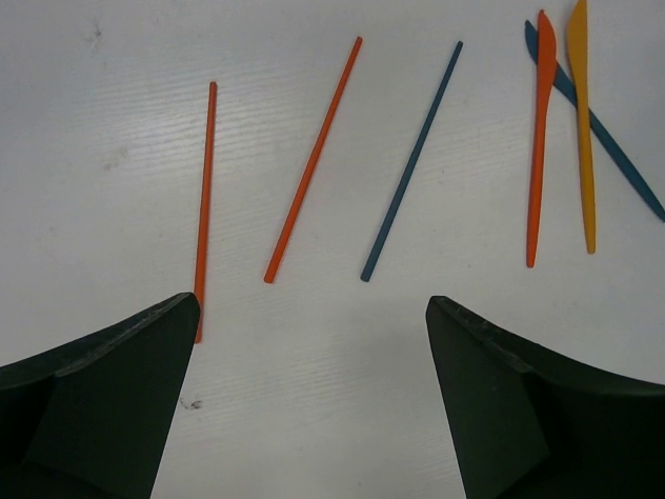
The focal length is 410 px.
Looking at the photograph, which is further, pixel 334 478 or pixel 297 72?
pixel 334 478

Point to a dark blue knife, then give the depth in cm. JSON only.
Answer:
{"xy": [615, 155], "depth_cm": 31.5}

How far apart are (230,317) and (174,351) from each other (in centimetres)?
18.0

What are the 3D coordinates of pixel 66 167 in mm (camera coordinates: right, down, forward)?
(-187, -57, 285)

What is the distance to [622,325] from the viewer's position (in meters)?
0.33

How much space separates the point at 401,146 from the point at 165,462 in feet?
0.98

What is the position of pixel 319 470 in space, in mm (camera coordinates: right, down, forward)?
(-10, 173, 318)

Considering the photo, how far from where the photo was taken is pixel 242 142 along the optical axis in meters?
0.29

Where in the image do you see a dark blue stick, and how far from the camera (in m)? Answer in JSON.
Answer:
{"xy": [412, 160], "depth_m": 0.303}

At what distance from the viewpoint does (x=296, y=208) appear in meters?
0.30

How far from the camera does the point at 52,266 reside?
290mm

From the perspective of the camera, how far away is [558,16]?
0.30 meters

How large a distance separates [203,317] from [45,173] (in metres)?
0.15

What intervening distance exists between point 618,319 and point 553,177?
127mm

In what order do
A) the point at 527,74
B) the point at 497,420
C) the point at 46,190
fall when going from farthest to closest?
the point at 527,74 > the point at 46,190 > the point at 497,420

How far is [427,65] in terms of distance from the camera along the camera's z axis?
300 millimetres

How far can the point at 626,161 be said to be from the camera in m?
0.32

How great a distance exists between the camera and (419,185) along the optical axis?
306 mm

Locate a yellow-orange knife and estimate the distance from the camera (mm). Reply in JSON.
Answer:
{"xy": [582, 123], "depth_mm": 309}

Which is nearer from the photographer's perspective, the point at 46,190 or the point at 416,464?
the point at 46,190

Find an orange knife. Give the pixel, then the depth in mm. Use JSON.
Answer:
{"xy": [539, 134], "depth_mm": 308}
